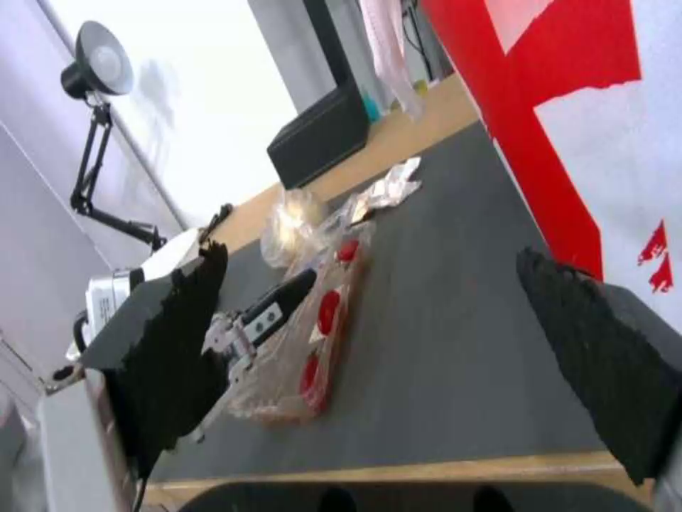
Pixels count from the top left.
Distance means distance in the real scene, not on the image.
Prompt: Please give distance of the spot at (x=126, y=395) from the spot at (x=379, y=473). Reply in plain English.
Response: The distance is about 0.204 metres.

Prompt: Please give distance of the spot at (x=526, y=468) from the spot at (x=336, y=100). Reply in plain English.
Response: The distance is about 0.619 metres.

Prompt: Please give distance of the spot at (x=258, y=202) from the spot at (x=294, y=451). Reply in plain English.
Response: The distance is about 0.719 metres.

